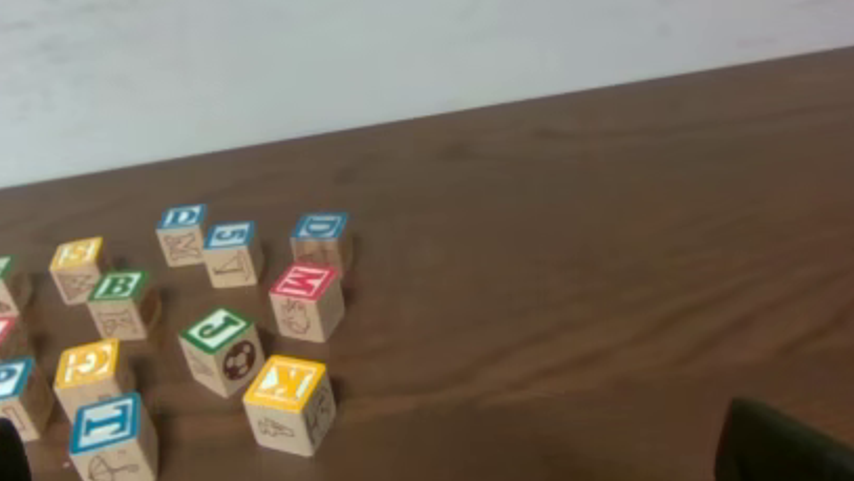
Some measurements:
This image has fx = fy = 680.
[request] If the block at pixel (x=290, y=398) were spun around to face directly away from the yellow-faced cube at pixel (x=95, y=374), which side of the picture would it be facing, right or left?
[reply] right
[request] For a narrow frame that holds only half the photo, right or left, which half should go in so the block at pixel (x=290, y=398) is included?
[reply] left
[request] Which side edge, right or left, would the yellow-faced cube at pixel (x=95, y=374) leave the frame through if it took the longest horizontal path out?
[reply] right
